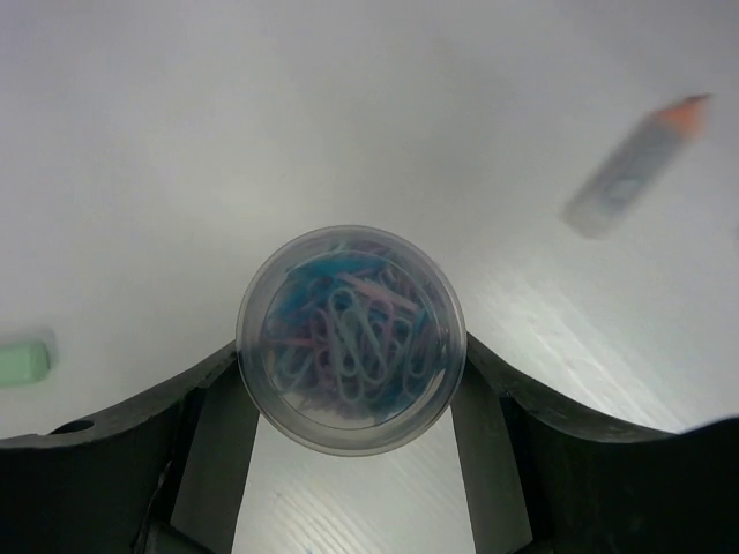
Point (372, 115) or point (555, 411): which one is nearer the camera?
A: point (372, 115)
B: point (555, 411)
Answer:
B
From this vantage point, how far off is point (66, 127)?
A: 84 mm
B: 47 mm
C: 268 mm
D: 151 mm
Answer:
C
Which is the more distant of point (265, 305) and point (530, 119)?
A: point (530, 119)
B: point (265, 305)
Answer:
A
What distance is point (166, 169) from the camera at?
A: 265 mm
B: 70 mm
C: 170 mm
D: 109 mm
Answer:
A
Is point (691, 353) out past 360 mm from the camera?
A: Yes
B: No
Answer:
B
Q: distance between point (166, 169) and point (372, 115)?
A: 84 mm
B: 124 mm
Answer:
B
